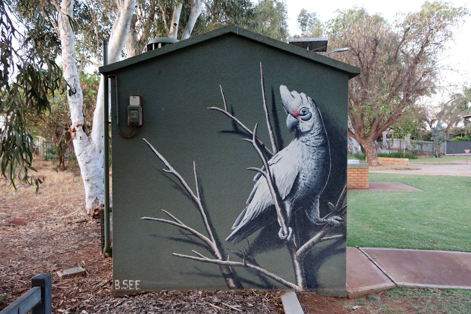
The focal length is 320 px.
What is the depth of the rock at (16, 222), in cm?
728.1
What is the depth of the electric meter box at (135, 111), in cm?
357.8
